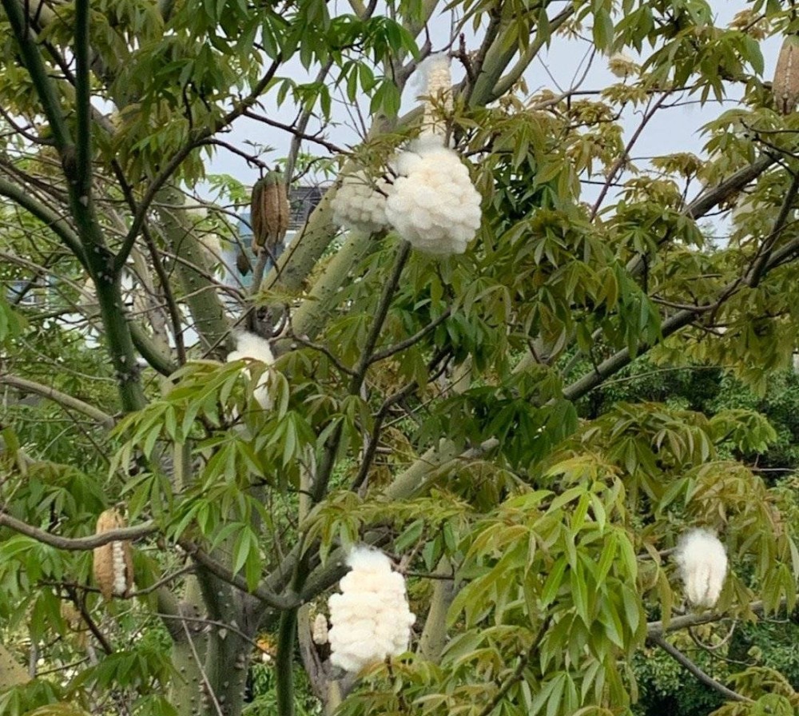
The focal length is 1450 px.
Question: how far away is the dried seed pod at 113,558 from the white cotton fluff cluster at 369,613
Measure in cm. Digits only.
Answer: 47.5

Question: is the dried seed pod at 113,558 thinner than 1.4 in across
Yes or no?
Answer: No.

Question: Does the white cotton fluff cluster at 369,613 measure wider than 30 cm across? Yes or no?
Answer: No.

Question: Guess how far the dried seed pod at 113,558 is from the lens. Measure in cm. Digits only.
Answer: 252.1

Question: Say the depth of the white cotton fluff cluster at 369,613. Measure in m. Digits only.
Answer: 2.380

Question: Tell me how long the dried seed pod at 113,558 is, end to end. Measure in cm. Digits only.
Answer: 15.2

